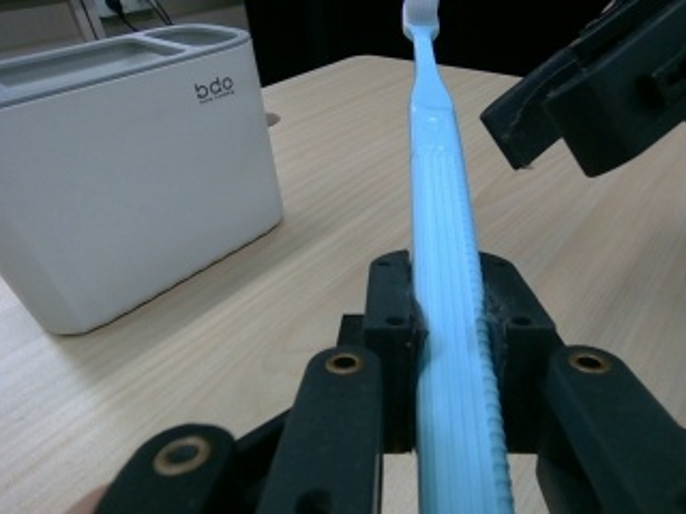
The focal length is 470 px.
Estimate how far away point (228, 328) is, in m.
0.223
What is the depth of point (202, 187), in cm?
23.6
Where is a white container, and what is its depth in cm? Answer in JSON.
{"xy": [112, 178], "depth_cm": 20.1}
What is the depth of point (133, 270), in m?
0.226
